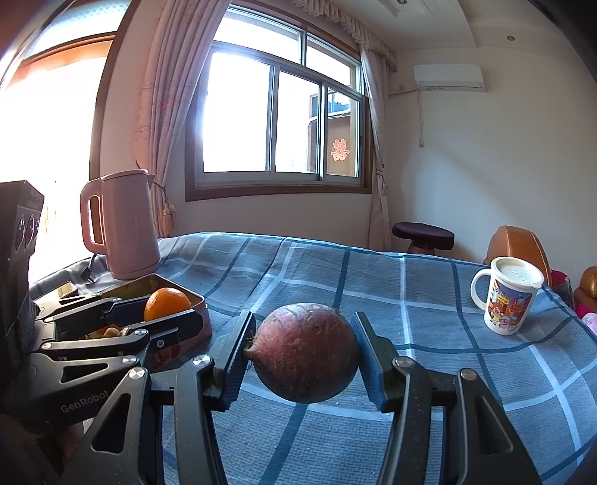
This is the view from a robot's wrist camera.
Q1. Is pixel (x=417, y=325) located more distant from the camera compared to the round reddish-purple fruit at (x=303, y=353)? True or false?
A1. true

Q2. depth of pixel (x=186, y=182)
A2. 107.1 centimetres

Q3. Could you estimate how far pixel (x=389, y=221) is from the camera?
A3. 249.5 centimetres

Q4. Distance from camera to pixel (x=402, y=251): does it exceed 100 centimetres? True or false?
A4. true

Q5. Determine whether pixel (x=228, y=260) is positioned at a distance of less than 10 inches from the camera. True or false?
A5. false

